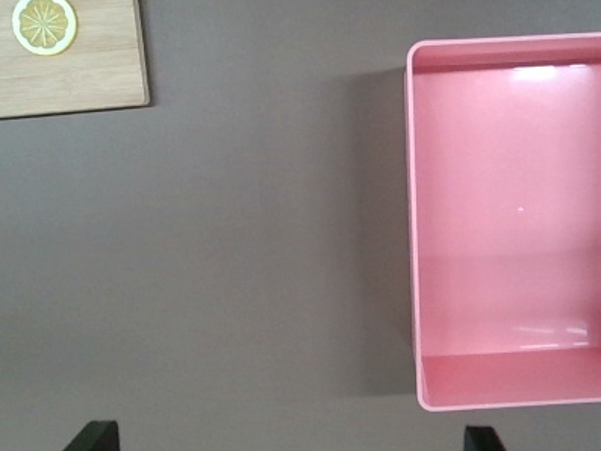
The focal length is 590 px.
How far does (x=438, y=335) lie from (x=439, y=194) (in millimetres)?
148

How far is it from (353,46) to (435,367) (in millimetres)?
330

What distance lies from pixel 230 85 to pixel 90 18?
0.145 meters

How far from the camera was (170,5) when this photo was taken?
569 millimetres

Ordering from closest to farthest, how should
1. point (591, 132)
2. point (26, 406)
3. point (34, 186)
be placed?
point (591, 132)
point (34, 186)
point (26, 406)

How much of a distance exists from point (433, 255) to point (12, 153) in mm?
437

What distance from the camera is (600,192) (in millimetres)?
572

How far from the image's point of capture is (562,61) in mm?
551

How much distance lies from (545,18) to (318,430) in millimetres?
482

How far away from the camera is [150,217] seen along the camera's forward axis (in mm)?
605

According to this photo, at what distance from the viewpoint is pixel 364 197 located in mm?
589

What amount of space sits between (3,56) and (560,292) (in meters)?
0.601

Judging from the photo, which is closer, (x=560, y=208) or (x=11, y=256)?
(x=560, y=208)

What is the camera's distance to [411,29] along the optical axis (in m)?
0.559

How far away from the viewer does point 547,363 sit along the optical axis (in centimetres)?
57.4

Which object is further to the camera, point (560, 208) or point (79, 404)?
point (79, 404)

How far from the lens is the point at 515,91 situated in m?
0.560

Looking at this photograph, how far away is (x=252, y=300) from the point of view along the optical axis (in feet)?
2.013

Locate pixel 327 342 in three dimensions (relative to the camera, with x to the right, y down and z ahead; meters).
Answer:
(0.029, 0.123, 0.617)

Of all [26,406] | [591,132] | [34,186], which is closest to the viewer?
[591,132]

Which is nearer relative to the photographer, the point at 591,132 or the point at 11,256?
the point at 591,132

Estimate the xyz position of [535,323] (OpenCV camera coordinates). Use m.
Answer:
(0.245, 0.102, 0.598)

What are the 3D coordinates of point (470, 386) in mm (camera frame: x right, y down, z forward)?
(160, 152, 543)
